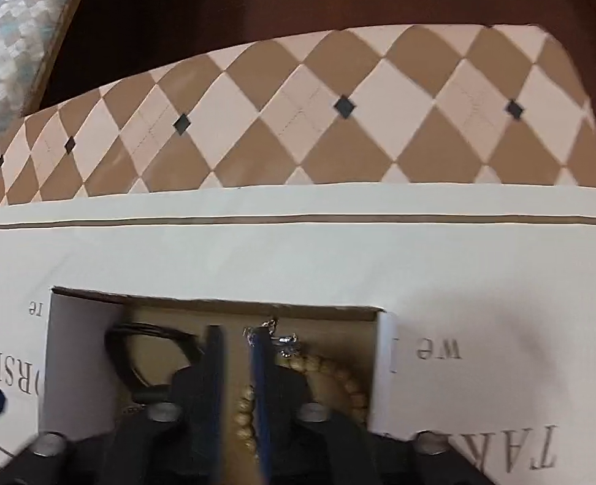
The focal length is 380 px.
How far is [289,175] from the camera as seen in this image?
0.782 feet

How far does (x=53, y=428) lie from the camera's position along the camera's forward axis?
0.17 meters

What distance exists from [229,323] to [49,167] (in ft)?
0.75

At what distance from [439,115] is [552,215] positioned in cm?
9.7

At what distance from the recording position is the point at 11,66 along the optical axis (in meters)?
0.38

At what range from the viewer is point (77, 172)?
0.28 meters

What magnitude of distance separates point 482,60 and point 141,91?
27.2cm

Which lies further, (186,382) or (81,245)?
(81,245)

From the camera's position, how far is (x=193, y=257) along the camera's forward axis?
0.24 meters

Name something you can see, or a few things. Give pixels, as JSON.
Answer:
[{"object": "bead bracelet", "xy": [338, 374]}]

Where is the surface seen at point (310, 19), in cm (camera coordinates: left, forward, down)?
(-4.9, 80.4, -53.6)

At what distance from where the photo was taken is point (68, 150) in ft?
0.94

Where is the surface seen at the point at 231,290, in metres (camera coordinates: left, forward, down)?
(0.041, 0.230, 0.029)

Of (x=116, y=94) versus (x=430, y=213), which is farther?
(x=116, y=94)

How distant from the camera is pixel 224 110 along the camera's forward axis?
25.9 cm

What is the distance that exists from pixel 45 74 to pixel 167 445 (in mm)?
599

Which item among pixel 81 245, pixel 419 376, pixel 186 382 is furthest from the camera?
pixel 81 245

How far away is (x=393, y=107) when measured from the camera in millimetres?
233
